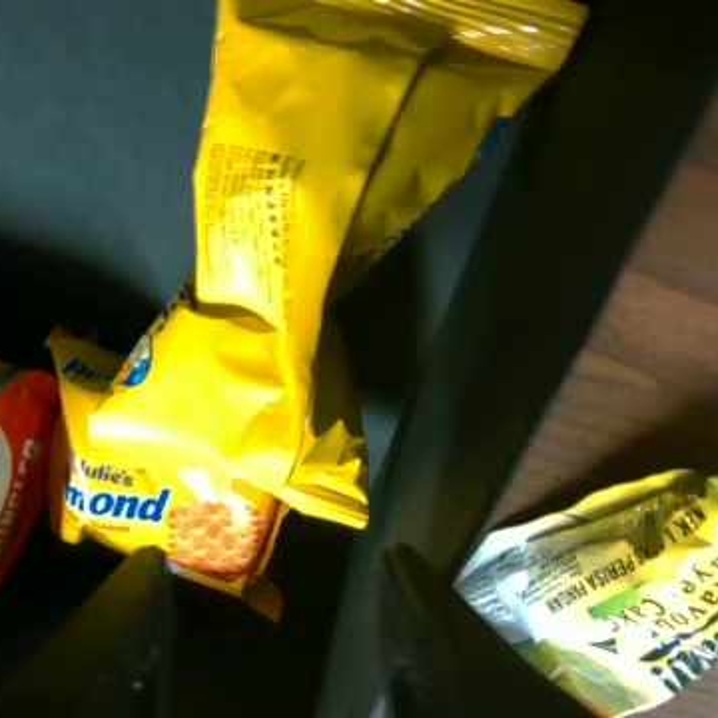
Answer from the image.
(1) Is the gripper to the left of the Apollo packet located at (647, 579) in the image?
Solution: Yes.
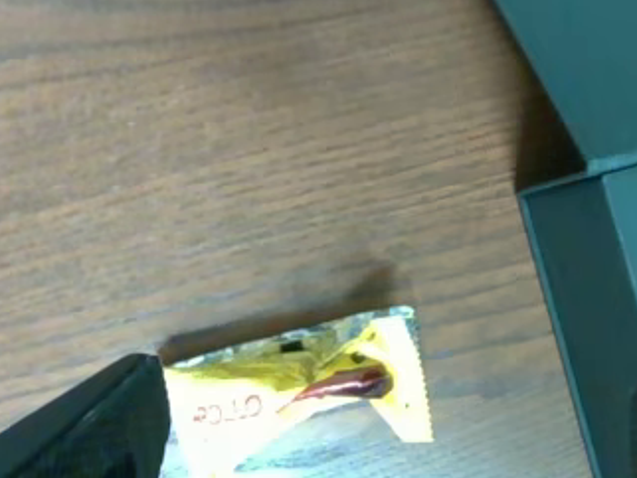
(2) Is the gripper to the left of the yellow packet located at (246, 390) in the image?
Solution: No.
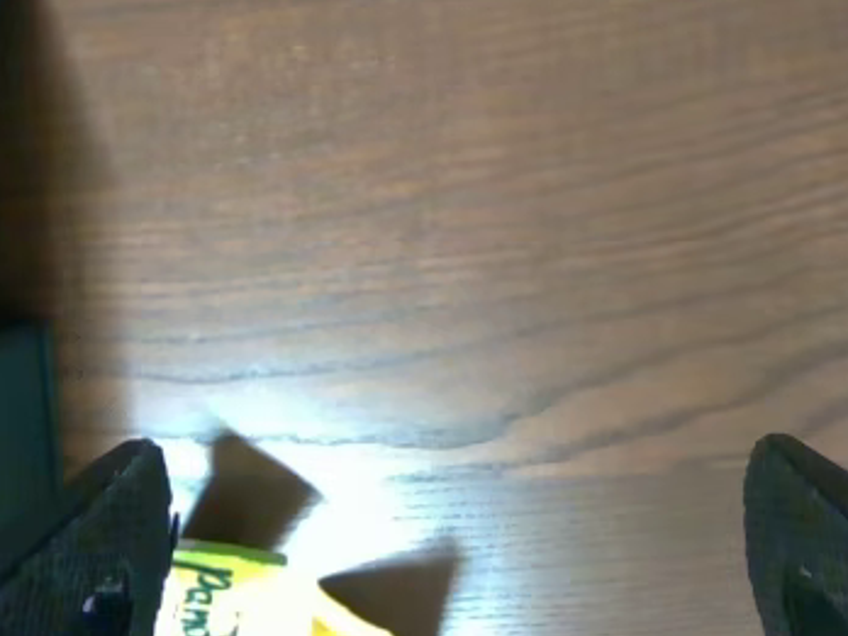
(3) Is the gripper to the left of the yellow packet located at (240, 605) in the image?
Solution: No.
